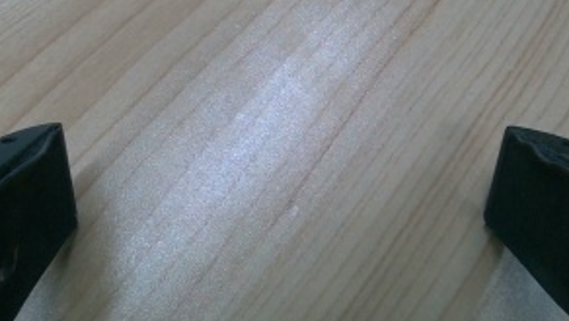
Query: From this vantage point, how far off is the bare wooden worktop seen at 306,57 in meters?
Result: 0.114 metres.
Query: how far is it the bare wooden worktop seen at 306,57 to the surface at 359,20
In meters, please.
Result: 0.020 metres.
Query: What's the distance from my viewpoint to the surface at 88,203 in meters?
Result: 0.096 metres.
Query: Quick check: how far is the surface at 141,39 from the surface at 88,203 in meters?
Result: 0.047 metres.
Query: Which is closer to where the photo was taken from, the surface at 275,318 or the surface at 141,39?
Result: The surface at 275,318.
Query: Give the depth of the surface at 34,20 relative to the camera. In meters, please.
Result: 0.112 metres.
